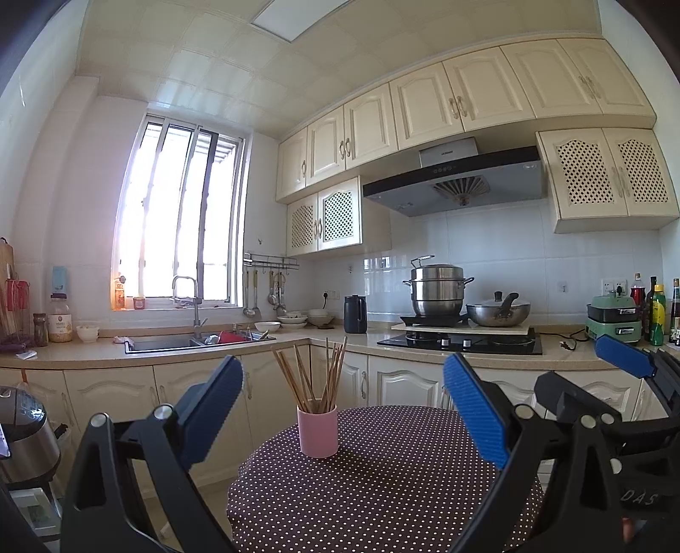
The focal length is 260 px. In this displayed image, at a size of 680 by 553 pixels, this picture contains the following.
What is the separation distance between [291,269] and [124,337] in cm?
139.7

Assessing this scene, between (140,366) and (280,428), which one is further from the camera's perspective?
(280,428)

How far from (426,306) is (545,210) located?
0.907 metres

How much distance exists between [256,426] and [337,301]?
4.068 ft

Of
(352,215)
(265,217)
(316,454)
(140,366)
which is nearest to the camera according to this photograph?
(316,454)

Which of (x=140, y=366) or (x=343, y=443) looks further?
(x=140, y=366)

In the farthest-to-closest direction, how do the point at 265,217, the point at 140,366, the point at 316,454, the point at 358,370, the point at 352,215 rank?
the point at 265,217 → the point at 352,215 → the point at 358,370 → the point at 140,366 → the point at 316,454

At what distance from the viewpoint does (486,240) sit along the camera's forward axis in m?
1.359

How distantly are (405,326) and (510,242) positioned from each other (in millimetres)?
790

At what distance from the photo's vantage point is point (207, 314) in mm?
1580

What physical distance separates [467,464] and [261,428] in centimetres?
111.5

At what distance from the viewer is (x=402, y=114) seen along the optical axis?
122.4 centimetres

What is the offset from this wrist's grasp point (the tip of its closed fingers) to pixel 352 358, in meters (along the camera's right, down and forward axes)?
(0.054, 0.335, 1.137)

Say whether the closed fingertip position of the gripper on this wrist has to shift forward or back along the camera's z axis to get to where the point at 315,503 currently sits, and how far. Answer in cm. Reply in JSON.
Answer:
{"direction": "forward", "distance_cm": 18.5}

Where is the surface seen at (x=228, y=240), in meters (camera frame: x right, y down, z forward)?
(-0.865, -0.328, 1.840)

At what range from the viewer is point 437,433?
20.83 inches

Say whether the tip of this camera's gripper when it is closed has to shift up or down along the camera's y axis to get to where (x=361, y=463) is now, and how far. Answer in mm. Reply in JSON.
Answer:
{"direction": "down", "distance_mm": 326}

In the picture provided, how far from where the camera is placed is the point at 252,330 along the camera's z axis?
5.500 feet

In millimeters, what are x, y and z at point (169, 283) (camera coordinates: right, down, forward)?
(-1160, -1, 1485)

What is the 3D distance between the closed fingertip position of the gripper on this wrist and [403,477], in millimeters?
422

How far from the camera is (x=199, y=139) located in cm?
160.9

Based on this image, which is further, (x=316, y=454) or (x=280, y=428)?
(x=280, y=428)

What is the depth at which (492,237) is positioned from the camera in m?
1.333

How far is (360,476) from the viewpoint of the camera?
1.286 feet

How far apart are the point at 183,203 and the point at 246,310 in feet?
2.993

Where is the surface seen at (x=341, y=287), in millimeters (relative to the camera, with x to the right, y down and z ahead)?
(-2, 27, 2145)

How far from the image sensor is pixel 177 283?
1.498 m
